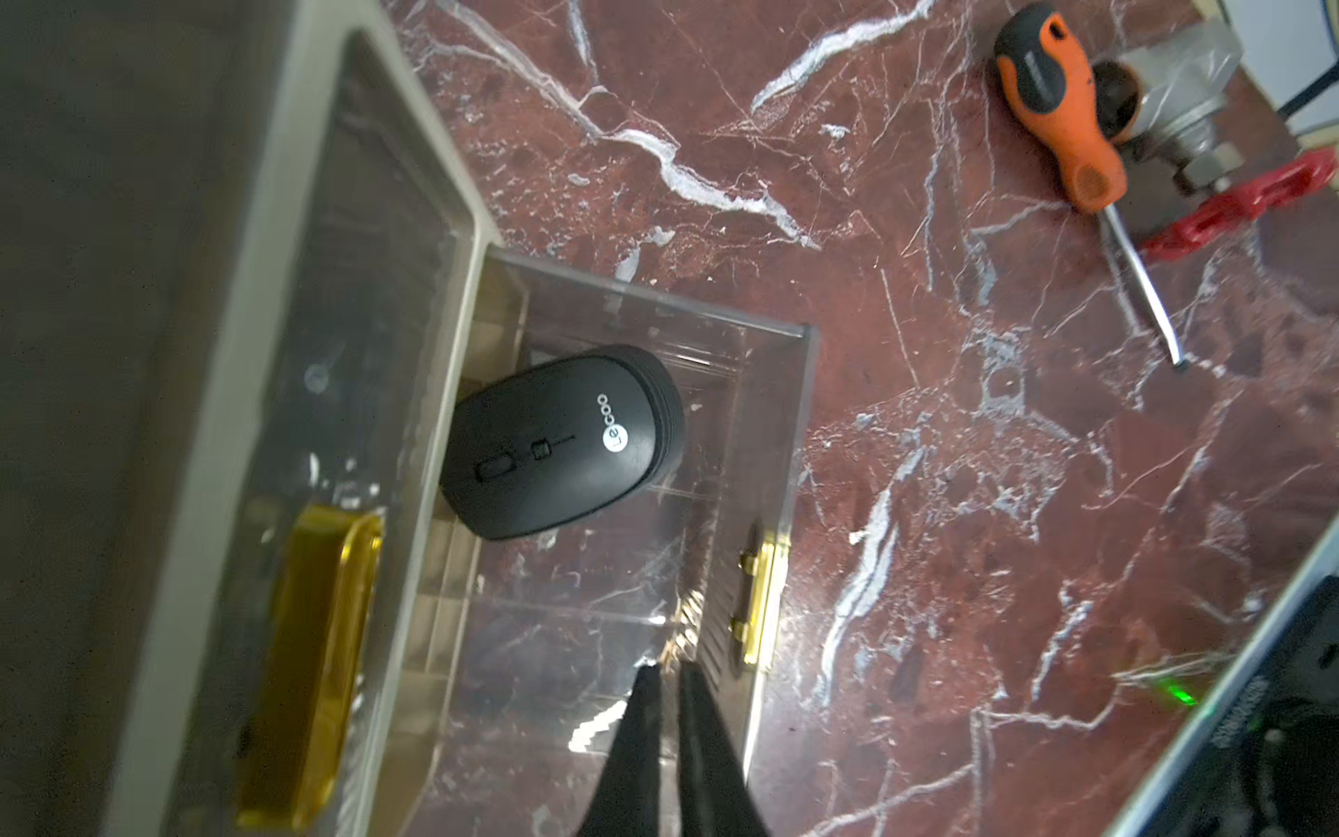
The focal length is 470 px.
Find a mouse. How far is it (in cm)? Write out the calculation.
Pixel: (565, 434)
Edge pixels: (530, 368), (589, 514)
Size in pixels = √((589 - 530)² + (514 - 368)²) = 157 px
Physical size ≈ 5.7 cm
Depth = focal length × physical size / size in pixels = 470 × 5.7 / 157 = 17.1 cm
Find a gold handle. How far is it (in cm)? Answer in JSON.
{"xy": [332, 553], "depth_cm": 7.8}
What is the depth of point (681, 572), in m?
0.223
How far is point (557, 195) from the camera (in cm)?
22.4
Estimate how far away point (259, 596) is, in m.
0.072
